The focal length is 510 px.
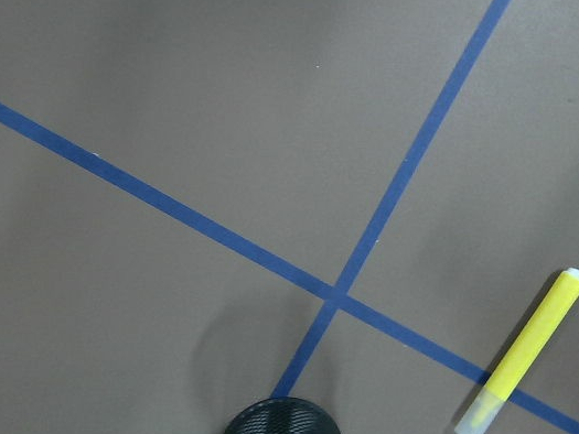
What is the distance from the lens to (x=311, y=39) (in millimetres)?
310

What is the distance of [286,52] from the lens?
1.014 ft

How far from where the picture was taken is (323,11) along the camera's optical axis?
310 millimetres

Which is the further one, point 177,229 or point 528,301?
point 528,301

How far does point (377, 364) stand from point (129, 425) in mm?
161

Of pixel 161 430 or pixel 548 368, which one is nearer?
pixel 161 430

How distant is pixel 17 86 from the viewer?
0.957 feet

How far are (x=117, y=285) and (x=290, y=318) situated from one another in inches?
4.28

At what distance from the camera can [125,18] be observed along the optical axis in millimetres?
296

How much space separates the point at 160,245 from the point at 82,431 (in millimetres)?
126

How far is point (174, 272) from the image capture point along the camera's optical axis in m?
0.314

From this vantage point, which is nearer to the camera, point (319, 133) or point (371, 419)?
point (319, 133)

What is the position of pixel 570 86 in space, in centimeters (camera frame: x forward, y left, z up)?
(33.4, -18.3, 8.5)

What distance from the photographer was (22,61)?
0.291 meters

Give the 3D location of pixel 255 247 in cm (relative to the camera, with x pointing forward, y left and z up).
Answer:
(31.9, 2.1, -1.9)

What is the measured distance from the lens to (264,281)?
32.1 centimetres

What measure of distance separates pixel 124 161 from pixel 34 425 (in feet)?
0.562

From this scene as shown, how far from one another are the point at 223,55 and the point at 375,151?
111 millimetres

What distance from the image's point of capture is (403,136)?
32.4 cm

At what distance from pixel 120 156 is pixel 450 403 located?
26.6 centimetres

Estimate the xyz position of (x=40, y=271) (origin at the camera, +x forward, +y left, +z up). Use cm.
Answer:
(30.4, 14.9, -3.3)
